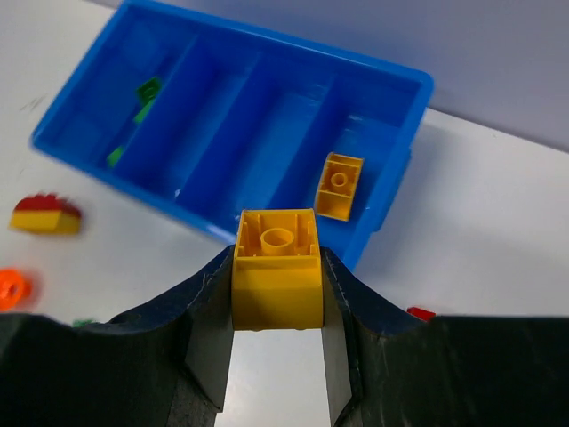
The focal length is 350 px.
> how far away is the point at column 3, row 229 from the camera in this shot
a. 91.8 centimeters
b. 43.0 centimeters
b. 43.0 centimeters
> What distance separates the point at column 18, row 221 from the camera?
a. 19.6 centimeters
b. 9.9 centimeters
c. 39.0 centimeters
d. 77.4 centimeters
c. 39.0 centimeters
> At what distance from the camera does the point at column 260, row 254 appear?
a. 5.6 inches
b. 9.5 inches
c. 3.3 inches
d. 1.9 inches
a. 5.6 inches
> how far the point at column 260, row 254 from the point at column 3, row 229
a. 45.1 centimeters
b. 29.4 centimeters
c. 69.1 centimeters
a. 45.1 centimeters
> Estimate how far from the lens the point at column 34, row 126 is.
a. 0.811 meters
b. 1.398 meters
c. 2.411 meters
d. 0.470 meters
d. 0.470 meters
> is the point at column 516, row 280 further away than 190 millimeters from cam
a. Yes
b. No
a. Yes
